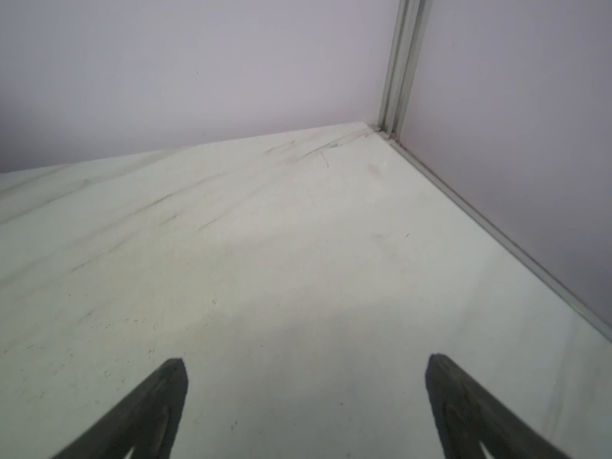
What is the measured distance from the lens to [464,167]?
0.347 meters

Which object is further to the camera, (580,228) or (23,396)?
(580,228)

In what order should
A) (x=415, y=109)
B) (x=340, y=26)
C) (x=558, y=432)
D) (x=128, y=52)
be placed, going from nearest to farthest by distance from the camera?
(x=558, y=432) < (x=128, y=52) < (x=340, y=26) < (x=415, y=109)

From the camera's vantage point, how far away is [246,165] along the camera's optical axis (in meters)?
0.333

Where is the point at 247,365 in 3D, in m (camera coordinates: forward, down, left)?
(0.167, 0.082, 0.038)

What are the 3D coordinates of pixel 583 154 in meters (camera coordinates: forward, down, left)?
(0.229, -0.062, -0.246)

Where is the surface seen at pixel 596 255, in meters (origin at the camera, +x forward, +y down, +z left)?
(0.233, 0.022, -0.261)

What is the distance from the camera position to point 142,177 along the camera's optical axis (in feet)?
1.014

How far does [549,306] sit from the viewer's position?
20.3 centimetres

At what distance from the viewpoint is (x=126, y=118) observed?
1.122 ft

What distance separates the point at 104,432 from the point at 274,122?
0.404 m

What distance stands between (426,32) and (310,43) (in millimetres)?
165

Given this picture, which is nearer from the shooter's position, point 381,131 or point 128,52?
point 128,52

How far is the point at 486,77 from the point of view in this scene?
29.7 centimetres

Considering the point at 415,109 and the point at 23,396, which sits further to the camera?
the point at 415,109

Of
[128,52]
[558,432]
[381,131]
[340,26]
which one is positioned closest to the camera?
[558,432]

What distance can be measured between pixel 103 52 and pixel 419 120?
0.435 metres

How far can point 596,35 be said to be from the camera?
207mm

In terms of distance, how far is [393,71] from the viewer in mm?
410

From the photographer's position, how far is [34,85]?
29.4 cm

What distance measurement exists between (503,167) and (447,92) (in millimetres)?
125

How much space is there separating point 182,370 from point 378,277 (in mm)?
164

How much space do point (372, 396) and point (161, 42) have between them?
403 millimetres
